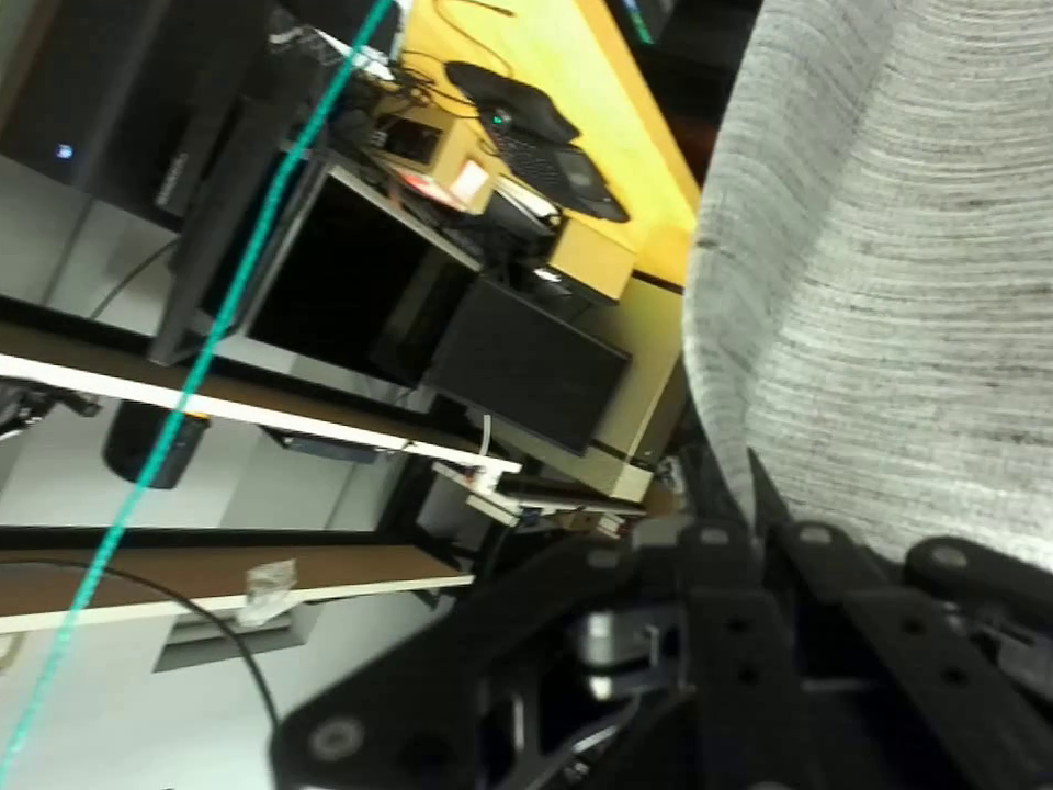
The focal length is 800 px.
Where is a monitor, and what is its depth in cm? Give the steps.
Position in the image: (534, 361)
Opposite edges: (447, 326), (606, 410)
Span in pixels = √((606 - 447)² + (410 - 326)²) = 180 px
Real span ≈ 56.6 cm
Depth = focal length · real span / span in pixels = 800 · 56.6 / 180 = 251.6 cm
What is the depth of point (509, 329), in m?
2.37
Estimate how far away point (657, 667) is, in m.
0.13
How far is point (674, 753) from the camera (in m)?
0.09
